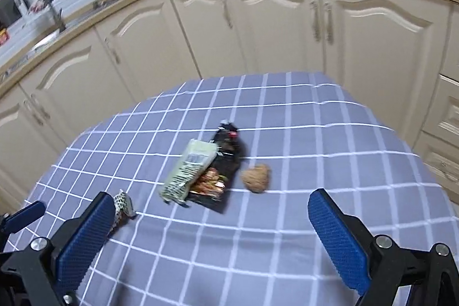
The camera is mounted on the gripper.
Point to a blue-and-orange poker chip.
I don't see the blue-and-orange poker chip anywhere in the frame.
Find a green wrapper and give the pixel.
189,169
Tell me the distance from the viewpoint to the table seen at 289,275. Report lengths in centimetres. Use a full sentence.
From the lens, the table seen at 289,275 is about 14.8 centimetres away.
